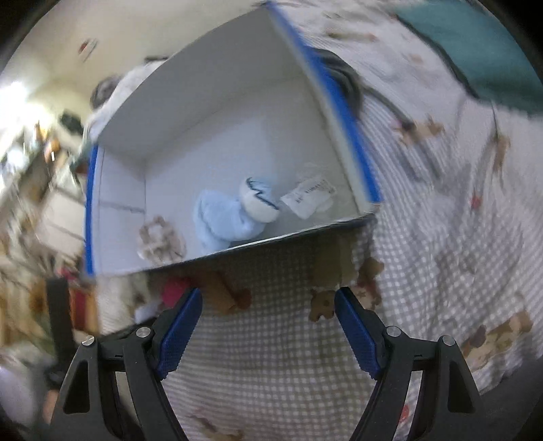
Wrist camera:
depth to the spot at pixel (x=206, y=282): 0.24 m
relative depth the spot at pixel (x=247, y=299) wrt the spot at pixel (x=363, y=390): 0.10 m
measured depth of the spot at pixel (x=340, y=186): 0.20 m
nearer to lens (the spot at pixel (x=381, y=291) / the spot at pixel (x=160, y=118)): the spot at pixel (x=381, y=291)
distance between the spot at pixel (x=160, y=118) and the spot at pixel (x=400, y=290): 0.36 m
